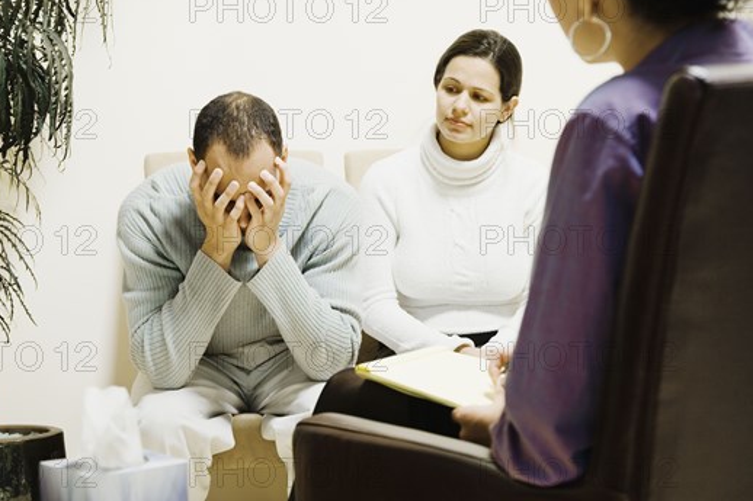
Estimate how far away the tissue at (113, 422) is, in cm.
92.2
